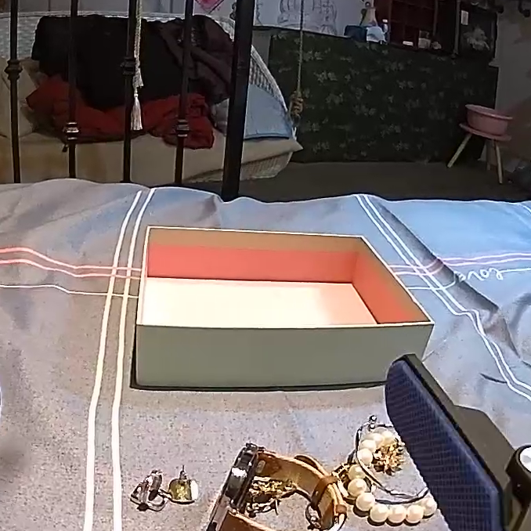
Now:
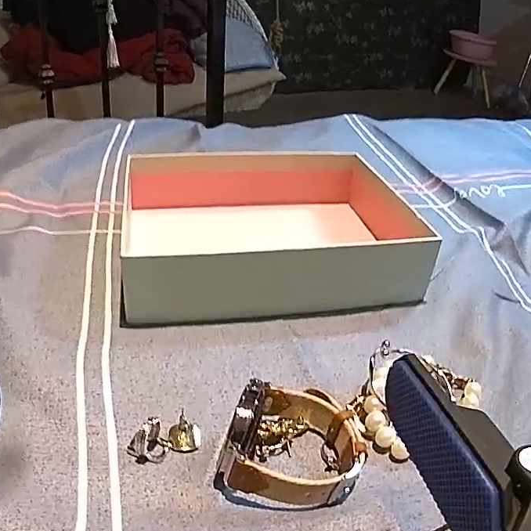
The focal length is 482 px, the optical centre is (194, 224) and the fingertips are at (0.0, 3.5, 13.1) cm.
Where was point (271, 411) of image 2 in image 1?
[263, 473]
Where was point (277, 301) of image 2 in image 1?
[277, 374]
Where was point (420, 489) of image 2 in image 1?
out of view
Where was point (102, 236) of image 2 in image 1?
[118, 299]
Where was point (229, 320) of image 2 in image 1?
[232, 388]
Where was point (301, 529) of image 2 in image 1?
out of view
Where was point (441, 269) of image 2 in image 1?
[432, 351]
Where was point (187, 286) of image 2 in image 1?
[195, 355]
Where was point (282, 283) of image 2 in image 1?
[282, 357]
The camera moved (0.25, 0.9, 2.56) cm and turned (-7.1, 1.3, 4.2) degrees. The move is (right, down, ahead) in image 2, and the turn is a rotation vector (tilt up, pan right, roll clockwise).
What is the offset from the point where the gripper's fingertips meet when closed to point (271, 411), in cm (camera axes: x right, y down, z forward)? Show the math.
Match in image 1: (263, 473)
Lens distortion: too large to triangulate
Depth by eye ≈ 21.3 cm
Right of the camera ≈ 3.6 cm
Down from the camera ≈ 8.8 cm
From the fingertips = (right, down, depth) - fingertips = (3.6, 8.8, 21.3) - (0.0, 3.5, 13.1) = (3.6, 5.3, 8.2) cm
Between the fingers? no
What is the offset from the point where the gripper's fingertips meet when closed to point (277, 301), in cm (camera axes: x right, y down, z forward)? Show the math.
Match in image 1: (277, 374)
Lens distortion: small
Corrected for the turn = (277, 374) rotated by (7.1, -1.3, -4.2) degrees = (272, 304)
Shift in x = 272 - 277 = -5 px, too small to triangulate
Depth by eye ≈ 27.9 cm
Right of the camera = (x - centre x) × depth / focal length = (277 - 194) × 27.9 / 482 = 4.8 cm
Down from the camera = (y - centre y) × depth / focal length = (301 - 224) × 27.9 / 482 = 4.5 cm
From the fingertips = (right, down, depth) - fingertips = (4.8, 4.5, 27.9) - (0.0, 3.5, 13.1) = (4.8, 1.0, 14.8) cm
Between the fingers? no
